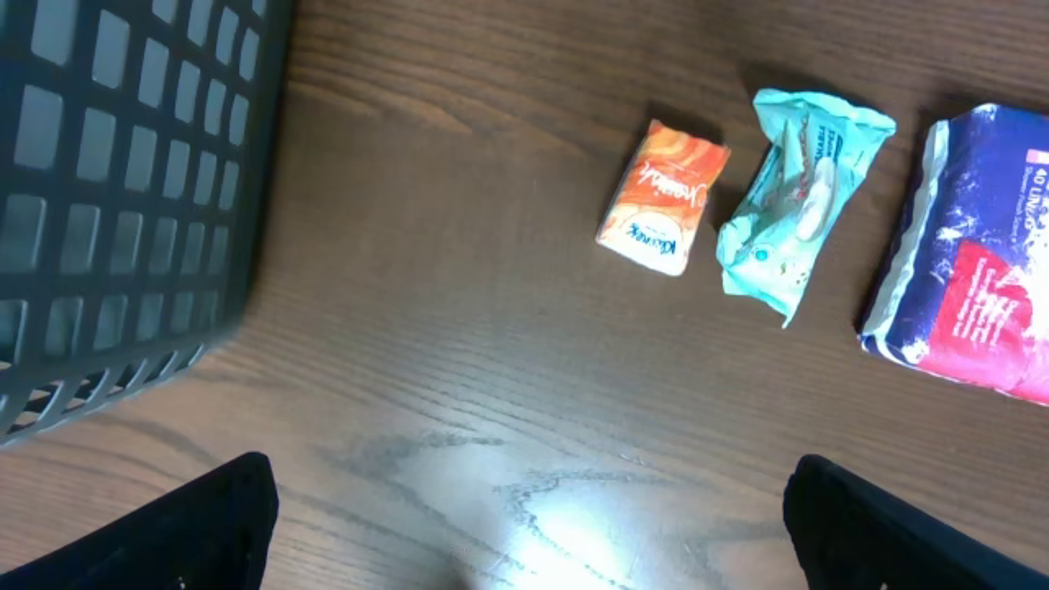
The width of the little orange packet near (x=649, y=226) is 4.5 centimeters.
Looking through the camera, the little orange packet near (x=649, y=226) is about 28.6 centimeters away.
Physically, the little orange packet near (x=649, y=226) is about 7.2 centimeters in length.
